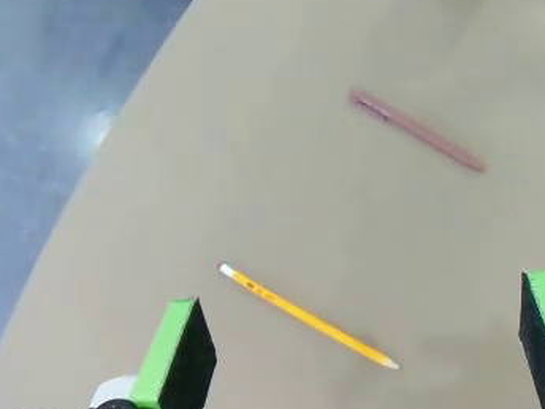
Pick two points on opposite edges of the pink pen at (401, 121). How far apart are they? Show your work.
Physical size ≈ 14.0 cm
Endpoints: (350, 92), (483, 168)
Size in pixels = √((483 − 350)² + (168 − 92)²) = 153 px
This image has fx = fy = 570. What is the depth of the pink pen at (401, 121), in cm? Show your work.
Depth = focal length × physical size ÷ size in pixels = 570 × 14.0 ÷ 153 = 52.2 cm
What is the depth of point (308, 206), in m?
0.501
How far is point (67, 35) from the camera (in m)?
2.021
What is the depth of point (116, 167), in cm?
56.5
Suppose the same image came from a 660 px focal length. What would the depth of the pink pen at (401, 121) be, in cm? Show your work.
Depth = focal length × physical size ÷ size in pixels = 660 × 14.0 ÷ 153 = 60.4 cm
